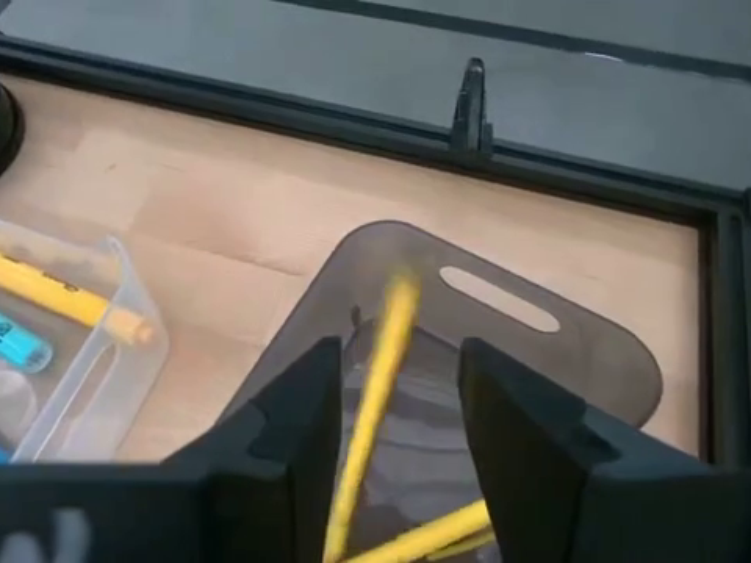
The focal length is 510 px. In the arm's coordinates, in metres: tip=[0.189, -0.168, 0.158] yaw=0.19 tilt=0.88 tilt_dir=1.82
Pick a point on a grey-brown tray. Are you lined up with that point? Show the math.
Grey-brown tray: at (595, 352)
Where the gripper would land, going straight down: (392, 485)
Offset right in the image ~ 0.095 m
Offset up in the image ~ 0.048 m
Image right, in the arm's axes = (cos(yaw), sin(yaw)) = (cos(0.19), sin(0.19)) = (0.982, 0.189)
Image up, in the arm's axes = (-sin(yaw), cos(yaw)) = (-0.189, 0.982)
Move = offset right * image right + offset up * image up = 0.095 * (0.982, 0.189) + 0.048 * (-0.189, 0.982) = (0.084, 0.065) m
Goal = tip + move = (0.189, -0.168) + (0.084, 0.065) = (0.273, -0.103) m
Length of the move = sqrt(0.084**2 + 0.065**2) = 0.106 m
Lined up (within 0.02 m)? 0.106 >= 0.02, so no
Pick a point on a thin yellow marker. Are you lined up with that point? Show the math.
Thin yellow marker: at (379, 390)
Where the gripper would land, going straight down: (392, 485)
Offset right in the image ~ -0.006 m
Offset up in the image ~ 0.049 m
Image right, in the arm's axes = (cos(yaw), sin(yaw)) = (cos(0.19), sin(0.19)) = (0.982, 0.189)
Image up, in the arm's axes = (-sin(yaw), cos(yaw)) = (-0.189, 0.982)
Move = offset right * image right + offset up * image up = -0.006 * (0.982, 0.189) + 0.049 * (-0.189, 0.982) = (-0.015, 0.047) m
Goal = tip + move = (0.189, -0.168) + (-0.015, 0.047) = (0.174, -0.121) m
Length of the move = sqrt((-0.015)**2 + 0.047**2) = 0.049 m
Lined up (within 0.02 m)? 0.049 >= 0.02, so no
